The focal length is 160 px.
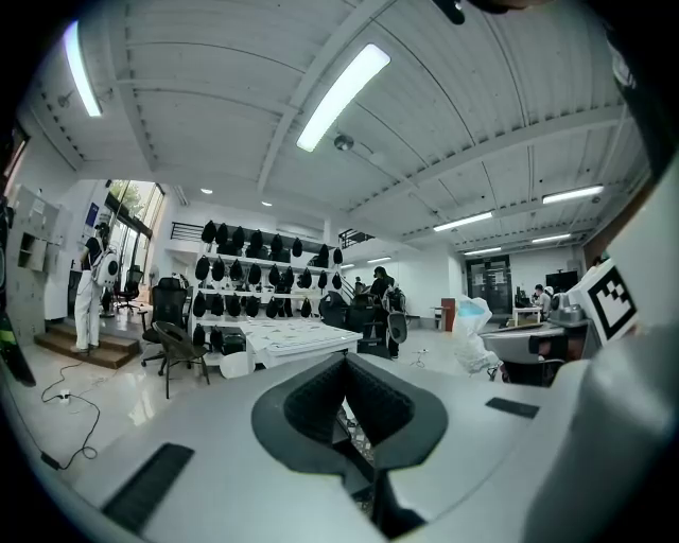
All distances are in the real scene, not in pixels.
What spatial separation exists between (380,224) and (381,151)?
2152mm

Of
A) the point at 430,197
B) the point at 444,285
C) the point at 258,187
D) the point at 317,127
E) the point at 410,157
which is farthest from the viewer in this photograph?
the point at 444,285

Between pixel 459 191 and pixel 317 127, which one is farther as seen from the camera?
pixel 459 191

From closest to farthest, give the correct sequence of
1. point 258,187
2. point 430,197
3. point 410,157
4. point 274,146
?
point 274,146, point 410,157, point 258,187, point 430,197

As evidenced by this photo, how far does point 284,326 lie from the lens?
3.867ft

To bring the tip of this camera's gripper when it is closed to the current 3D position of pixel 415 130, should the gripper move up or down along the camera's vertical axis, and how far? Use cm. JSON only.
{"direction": "up", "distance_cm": 166.9}

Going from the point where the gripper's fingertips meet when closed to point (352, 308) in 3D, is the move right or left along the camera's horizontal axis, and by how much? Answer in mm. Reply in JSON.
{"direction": "right", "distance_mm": 101}

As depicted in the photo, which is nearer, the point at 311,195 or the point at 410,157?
the point at 410,157

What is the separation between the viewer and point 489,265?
4.332 m

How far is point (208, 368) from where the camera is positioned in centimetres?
147.8

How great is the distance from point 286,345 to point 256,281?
1.341 metres

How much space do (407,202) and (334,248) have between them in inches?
66.27

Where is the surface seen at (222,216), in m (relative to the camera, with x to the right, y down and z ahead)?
(-4.816, -2.270, 5.306)

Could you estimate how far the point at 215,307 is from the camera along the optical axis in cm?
147.0

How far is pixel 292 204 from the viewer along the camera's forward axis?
8.746 feet

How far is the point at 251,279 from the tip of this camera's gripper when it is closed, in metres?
1.984

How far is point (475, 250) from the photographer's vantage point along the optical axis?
4.204 metres

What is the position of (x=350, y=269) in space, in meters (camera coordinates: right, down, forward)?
(0.258, -0.139, 5.721)

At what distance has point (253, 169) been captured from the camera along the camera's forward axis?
79.57 inches

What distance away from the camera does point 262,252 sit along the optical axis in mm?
2000

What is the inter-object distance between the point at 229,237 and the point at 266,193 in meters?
1.149

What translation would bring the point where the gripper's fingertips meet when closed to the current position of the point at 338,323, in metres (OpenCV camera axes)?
(-0.055, 0.472, 1.521)

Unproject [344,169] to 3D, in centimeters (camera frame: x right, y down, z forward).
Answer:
(1.2, -153.6, 210.7)

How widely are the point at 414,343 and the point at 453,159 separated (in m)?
3.370

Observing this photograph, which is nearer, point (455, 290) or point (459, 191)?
point (459, 191)

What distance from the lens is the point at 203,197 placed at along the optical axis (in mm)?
4389

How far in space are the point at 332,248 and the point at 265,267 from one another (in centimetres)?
107.4
